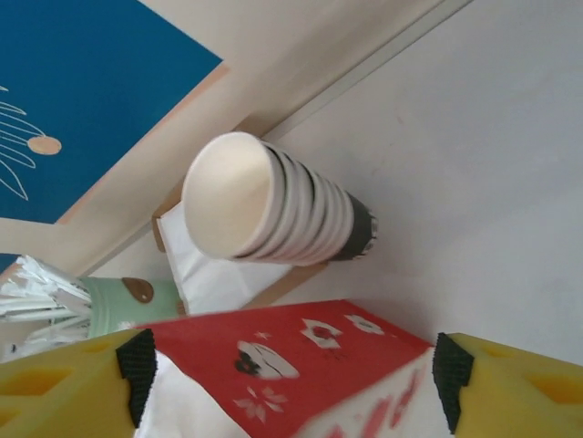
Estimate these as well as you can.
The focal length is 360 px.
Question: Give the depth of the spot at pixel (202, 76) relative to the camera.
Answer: Roughly 0.411 m.

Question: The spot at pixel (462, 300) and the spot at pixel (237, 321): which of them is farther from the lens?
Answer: The spot at pixel (462, 300) is deeper.

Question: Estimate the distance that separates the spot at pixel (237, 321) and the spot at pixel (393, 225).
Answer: Estimated: 0.214 m.

